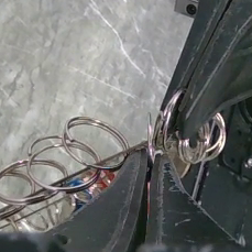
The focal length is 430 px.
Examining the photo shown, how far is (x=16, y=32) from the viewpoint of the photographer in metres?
0.47

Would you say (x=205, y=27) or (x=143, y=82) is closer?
(x=205, y=27)

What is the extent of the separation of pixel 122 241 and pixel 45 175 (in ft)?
1.21

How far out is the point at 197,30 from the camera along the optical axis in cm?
15.4

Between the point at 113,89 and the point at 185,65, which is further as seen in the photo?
the point at 113,89

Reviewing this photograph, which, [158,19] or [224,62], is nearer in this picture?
[224,62]

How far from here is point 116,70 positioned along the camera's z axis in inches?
19.89

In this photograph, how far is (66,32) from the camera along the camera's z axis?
0.50 meters

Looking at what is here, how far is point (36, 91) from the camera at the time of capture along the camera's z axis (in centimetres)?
46.0

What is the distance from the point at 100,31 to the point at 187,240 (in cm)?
46.0

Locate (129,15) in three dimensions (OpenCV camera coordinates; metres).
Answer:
(0.005, -0.139, 0.541)

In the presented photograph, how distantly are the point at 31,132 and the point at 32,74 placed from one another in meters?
0.07

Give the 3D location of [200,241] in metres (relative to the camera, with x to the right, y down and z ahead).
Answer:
(0.013, 0.021, 0.077)

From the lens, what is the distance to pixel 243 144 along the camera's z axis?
1.720 ft

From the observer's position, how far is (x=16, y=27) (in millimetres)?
475

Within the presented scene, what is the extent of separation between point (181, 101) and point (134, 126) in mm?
338

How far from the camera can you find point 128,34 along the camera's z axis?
53.0 centimetres

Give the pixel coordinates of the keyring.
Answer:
(95, 141)
